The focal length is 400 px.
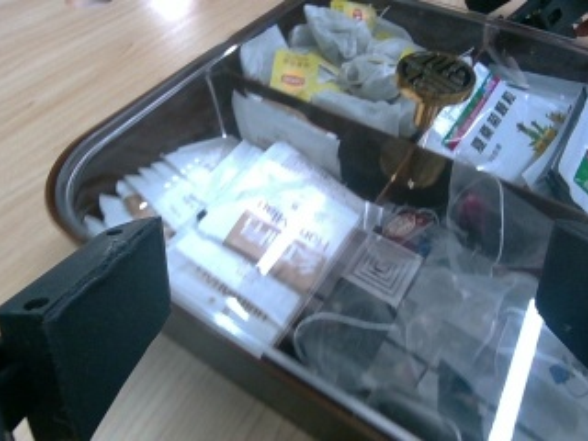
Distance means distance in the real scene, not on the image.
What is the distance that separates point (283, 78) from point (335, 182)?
0.277ft

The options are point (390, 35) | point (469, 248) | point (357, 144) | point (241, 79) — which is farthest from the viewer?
point (390, 35)

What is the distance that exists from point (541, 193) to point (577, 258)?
0.114m

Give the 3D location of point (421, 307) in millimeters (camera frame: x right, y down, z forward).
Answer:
(47, 32, 143)

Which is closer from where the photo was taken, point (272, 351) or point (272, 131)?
point (272, 351)

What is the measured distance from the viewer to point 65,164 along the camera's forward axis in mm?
175

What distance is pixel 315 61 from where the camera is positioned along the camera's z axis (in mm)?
251

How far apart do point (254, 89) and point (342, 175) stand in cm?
7.0

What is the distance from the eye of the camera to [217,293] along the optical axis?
167mm

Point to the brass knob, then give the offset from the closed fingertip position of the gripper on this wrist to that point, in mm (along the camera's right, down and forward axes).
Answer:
(434,78), offset (41, -65, 46)

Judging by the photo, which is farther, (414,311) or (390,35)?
(390,35)

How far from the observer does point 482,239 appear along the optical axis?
6.55 inches

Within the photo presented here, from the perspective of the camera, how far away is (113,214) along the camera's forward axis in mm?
197

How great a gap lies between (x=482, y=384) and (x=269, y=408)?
0.090 meters

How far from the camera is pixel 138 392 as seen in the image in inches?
6.95

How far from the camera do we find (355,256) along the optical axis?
17.0 cm

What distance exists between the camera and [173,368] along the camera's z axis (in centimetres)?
18.3

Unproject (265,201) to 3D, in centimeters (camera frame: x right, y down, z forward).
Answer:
(-1.3, -0.9, 18.9)
